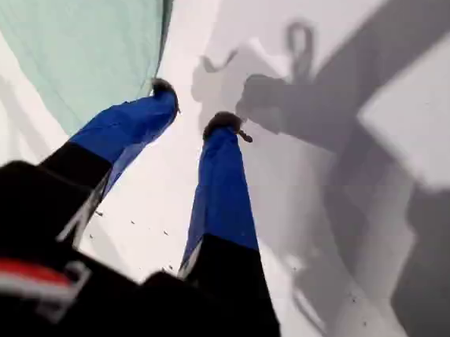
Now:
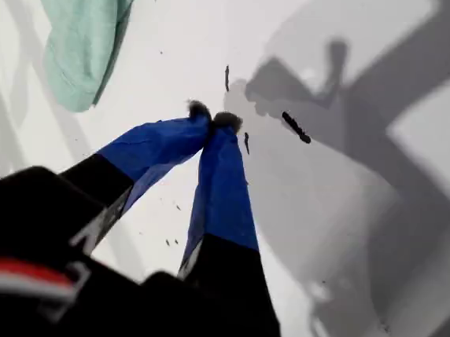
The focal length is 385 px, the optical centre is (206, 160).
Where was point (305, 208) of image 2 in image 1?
[266, 186]
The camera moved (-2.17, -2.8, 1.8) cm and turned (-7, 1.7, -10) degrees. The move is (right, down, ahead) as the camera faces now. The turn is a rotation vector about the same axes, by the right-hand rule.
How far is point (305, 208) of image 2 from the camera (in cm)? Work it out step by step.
Match in image 1: (266, 186)
Lens distortion: small
Corrected for the turn = (266, 186) rotated by (7, -1.7, 10) degrees = (253, 148)
Shift in y = 148 − 208 = -60 px
Pixels from centre = 148 − 160 = -12 px
Depth = (focal length × move down − pixels from centre × move ahead) ÷ shift = (385 × (-2.8) − (-12) × 1.8) ÷ (-60) = (-1078 − (-21.6)) ÷ (-60) = -1056.4 ÷ (-60) = 17.6 cm
